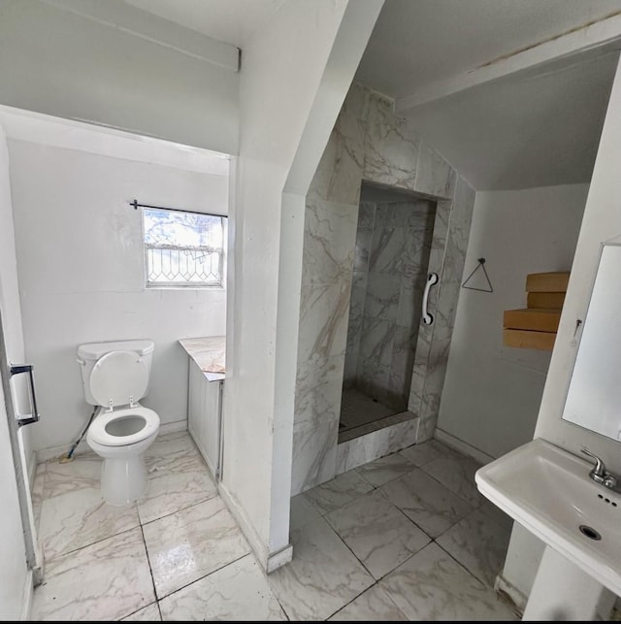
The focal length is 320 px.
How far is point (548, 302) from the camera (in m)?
1.68
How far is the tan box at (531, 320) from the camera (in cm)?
163.9
